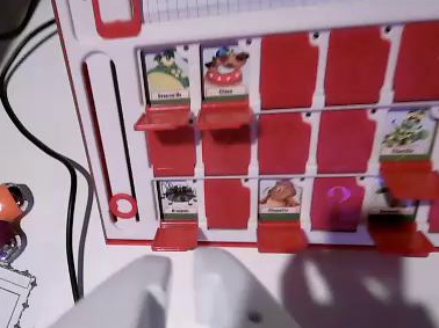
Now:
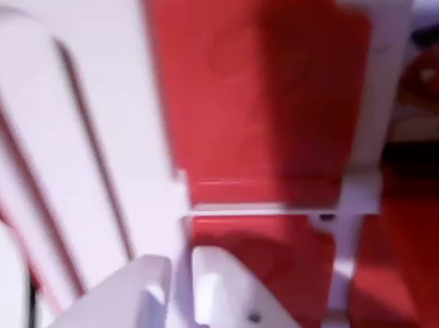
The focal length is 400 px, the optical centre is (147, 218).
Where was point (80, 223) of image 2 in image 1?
[107, 129]
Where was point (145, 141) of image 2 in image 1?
[133, 95]
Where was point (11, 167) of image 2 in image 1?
[87, 104]
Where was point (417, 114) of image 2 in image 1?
[210, 91]
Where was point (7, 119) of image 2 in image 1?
[89, 87]
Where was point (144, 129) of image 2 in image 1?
[133, 91]
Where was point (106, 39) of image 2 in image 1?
[124, 63]
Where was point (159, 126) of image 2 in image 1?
[137, 90]
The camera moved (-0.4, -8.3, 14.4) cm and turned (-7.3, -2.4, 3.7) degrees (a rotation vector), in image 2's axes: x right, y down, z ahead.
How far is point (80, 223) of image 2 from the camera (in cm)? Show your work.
Same point in image 1: (107, 129)
Lens distortion: small
Without the rotation = (107, 129) rotated by (7.3, 2.4, -3.7) degrees = (115, 76)
Parallax in y = 76 - 223 = -147 px
Pixels from centre = 76 - 218 = -142 px
Depth = (focal length * move down - pixels from centre * move ahead) / parallax = (400 * (-8.3) - (-142) * 14.4) / (-147) = (-3320 - (-2044.8)) / (-147) = -1275.2 / (-147) = 8.7 cm
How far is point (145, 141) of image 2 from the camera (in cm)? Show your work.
Same point in image 1: (133, 95)
Lens distortion: small
Without the rotation = (133, 95) rotated by (7.3, 2.4, -3.7) degrees = (140, 37)
Parallax in y = 37 - 141 = -104 px
Pixels from centre = 37 - 218 = -181 px
Depth = (focal length * move down - pixels from centre * move ahead) / parallax = (400 * (-8.3) - (-181) * 14.4) / (-104) = (-3320 - (-2606.4)) / (-104) = -713.6 / (-104) = 6.9 cm
